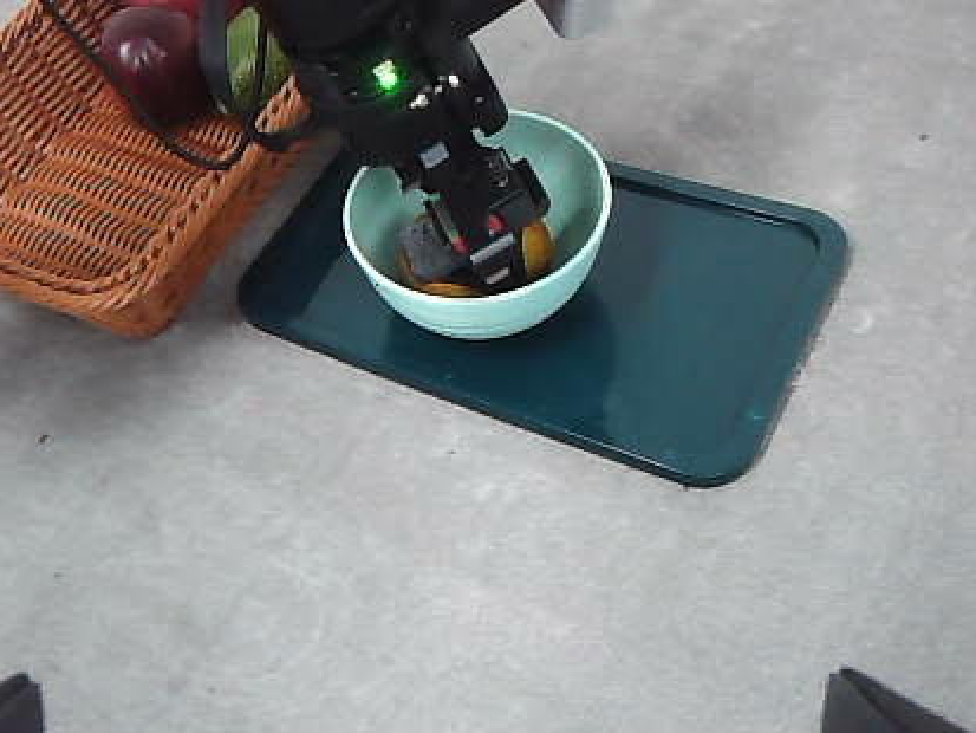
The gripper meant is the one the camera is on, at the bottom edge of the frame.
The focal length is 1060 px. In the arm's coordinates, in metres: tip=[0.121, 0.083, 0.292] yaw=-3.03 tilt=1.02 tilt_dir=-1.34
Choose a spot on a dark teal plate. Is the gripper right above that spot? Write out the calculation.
Dark teal plate: pixel (662, 372)
Spot straight below the gripper: below the image
Offset right in the image ≈ 0.055 m
Offset up in the image ≈ 0.263 m
Image right, in the arm's axes = (cos(yaw), sin(yaw)) = (cos(-3.03), sin(-3.03)) = (-0.994, -0.111)
Image up, in the arm's axes = (-sin(yaw), cos(yaw)) = (0.111, -0.994)
Move = offset right × image right + offset up × image up = 0.055 × (-0.994, -0.111) + 0.263 × (0.111, -0.994) = (-0.025, -0.268) m
New position = tip + move = (0.121, 0.083) + (-0.025, -0.268) = (0.096, -0.185) m
Length of the move = √((-0.025)² + (-0.268)²) = 0.269 m
Lined up (within 0.02 m)? 0.269 ≥ 0.02, so no
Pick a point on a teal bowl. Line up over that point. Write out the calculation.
Teal bowl: pixel (573, 171)
Spot straight below the gripper: below the image
Offset right in the image ≈ 0.024 m
Offset up in the image ≈ 0.343 m
Image right, in the arm's axes = (cos(yaw), sin(yaw)) = (cos(-3.03), sin(-3.03)) = (-0.994, -0.111)
Image up, in the arm's axes = (-sin(yaw), cos(yaw)) = (0.111, -0.994)
Move = offset right × image right + offset up × image up = 0.024 × (-0.994, -0.111) + 0.343 × (0.111, -0.994) = (0.014, -0.344) m
New position = tip + move = (0.121, 0.083) + (0.014, -0.344) = (0.135, -0.261) m
Length of the move = √(0.014² + (-0.344)²) = 0.344 m
Lined up to begin with (within 0.02 m)? 0.344 ≥ 0.02, so no
